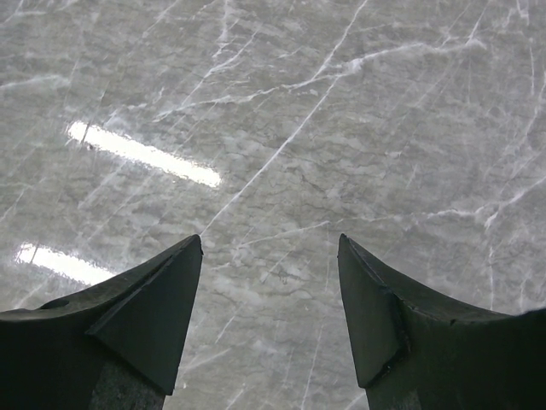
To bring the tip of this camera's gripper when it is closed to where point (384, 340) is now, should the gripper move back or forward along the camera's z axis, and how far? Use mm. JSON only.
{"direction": "back", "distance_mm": 66}

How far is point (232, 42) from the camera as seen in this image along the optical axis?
34.7 cm

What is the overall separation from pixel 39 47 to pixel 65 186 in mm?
144

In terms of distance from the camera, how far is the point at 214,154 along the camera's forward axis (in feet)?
1.097

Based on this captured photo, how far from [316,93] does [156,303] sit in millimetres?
298

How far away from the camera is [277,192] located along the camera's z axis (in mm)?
335

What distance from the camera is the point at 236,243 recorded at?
32.8 centimetres

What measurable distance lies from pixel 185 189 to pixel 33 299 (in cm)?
17.3

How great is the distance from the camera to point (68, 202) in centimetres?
32.0

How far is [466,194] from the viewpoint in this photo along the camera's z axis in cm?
34.9

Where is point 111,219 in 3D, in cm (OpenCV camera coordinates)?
(-16.2, 1.5, 32.2)

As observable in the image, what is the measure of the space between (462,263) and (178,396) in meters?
0.309

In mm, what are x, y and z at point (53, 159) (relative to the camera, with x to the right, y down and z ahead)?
(-220, -43, 323)

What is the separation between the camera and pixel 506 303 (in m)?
0.342

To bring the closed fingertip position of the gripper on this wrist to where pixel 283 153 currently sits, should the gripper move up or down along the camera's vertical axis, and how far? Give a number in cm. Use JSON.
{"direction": "up", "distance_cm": 6.9}

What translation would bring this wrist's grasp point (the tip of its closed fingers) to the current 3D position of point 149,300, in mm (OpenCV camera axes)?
(-31, 8, -57)

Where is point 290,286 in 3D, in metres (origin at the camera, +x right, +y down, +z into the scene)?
(0.011, 0.081, 0.328)

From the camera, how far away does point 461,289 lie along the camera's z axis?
0.340 m

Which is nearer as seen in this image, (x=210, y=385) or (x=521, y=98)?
(x=210, y=385)

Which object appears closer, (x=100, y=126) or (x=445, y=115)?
(x=100, y=126)

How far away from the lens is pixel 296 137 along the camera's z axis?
0.342 metres

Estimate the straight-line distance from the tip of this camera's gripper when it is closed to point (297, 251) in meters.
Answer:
0.186

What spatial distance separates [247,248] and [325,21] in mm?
253

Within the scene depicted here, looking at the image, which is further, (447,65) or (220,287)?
(447,65)

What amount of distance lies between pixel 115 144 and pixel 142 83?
0.223ft
